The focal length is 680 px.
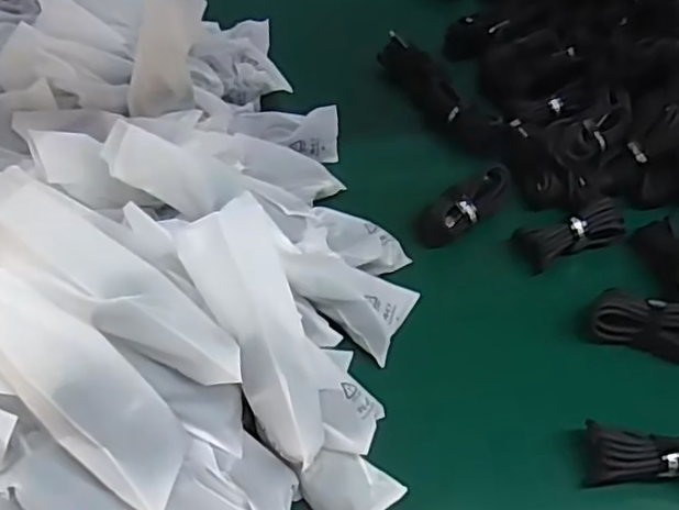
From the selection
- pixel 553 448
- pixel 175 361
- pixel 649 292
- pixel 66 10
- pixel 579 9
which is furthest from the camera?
pixel 579 9

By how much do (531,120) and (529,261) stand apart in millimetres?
134

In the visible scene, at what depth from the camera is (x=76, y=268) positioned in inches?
13.99

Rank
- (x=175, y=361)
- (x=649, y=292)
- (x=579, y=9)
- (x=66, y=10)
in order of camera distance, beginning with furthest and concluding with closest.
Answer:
(x=579, y=9), (x=66, y=10), (x=649, y=292), (x=175, y=361)

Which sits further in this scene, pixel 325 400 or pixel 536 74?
pixel 536 74

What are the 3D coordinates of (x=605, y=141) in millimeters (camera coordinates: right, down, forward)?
(206, -88, 522)

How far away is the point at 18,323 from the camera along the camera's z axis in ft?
1.137

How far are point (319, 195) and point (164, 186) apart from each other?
139mm

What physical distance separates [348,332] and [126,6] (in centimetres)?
35.9

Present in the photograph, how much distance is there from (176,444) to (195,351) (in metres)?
0.051

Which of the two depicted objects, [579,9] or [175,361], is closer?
[175,361]

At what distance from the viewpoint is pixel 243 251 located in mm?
397

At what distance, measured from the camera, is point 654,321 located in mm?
441

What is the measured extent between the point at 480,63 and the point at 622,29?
0.133 m

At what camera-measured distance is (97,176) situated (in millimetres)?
455

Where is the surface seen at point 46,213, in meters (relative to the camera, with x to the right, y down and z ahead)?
(-0.158, -0.022, 0.364)

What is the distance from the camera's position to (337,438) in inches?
15.25

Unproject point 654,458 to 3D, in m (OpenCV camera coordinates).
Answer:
(0.179, 0.116, 0.384)

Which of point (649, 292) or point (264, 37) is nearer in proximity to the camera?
point (649, 292)

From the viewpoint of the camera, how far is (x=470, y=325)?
49.4 cm

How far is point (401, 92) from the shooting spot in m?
0.625

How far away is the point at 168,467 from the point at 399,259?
23.3 centimetres

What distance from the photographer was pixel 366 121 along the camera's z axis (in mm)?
613
